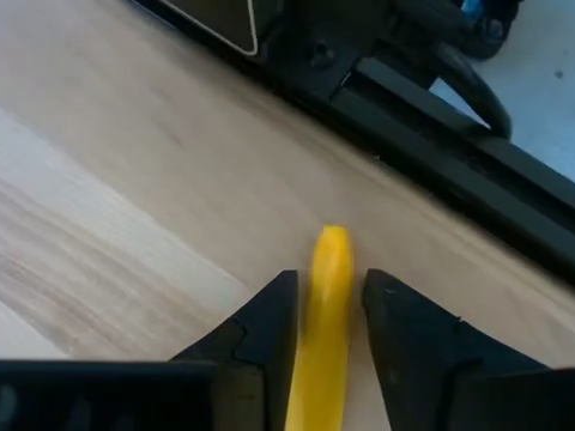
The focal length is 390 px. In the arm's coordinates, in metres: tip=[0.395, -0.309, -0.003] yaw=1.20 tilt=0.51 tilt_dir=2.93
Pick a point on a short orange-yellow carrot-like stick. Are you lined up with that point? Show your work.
Short orange-yellow carrot-like stick: pixel (324, 323)
Going straight down, the gripper lands at: (334, 286)
Offset right in the image: about -0.003 m
Offset up in the image: about -0.010 m
Image right, in the arm's axes = (cos(yaw), sin(yaw)) = (cos(1.20), sin(1.20)) = (0.362, 0.932)
Image up, in the arm's axes = (-sin(yaw), cos(yaw)) = (-0.932, 0.362)
Move = offset right * image right + offset up * image up = -0.003 * (0.362, 0.932) + (-0.010) * (-0.932, 0.362) = (0.008, -0.006) m
New position = tip + move = (0.395, -0.309) + (0.008, -0.006) = (0.403, -0.315) m
Length of the move = sqrt(0.008^2 + (-0.006)^2) = 0.010 m
Lined up (within 0.02 m)? 0.010 < 0.02, so yes
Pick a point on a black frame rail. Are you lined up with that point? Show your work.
Black frame rail: pixel (510, 180)
Going straight down, the gripper lands at: (334, 286)
Offset right in the image: about 0.053 m
Offset up in the image: about 0.030 m
Image right, in the arm's axes = (cos(yaw), sin(yaw)) = (cos(1.20), sin(1.20)) = (0.362, 0.932)
Image up, in the arm's axes = (-sin(yaw), cos(yaw)) = (-0.932, 0.362)
Move = offset right * image right + offset up * image up = 0.053 * (0.362, 0.932) + 0.030 * (-0.932, 0.362) = (-0.009, 0.060) m
New position = tip + move = (0.395, -0.309) + (-0.009, 0.060) = (0.386, -0.249) m
Length of the move = sqrt((-0.009)^2 + 0.060^2) = 0.061 m
Lined up (within 0.02 m)? 0.061 >= 0.02, so no
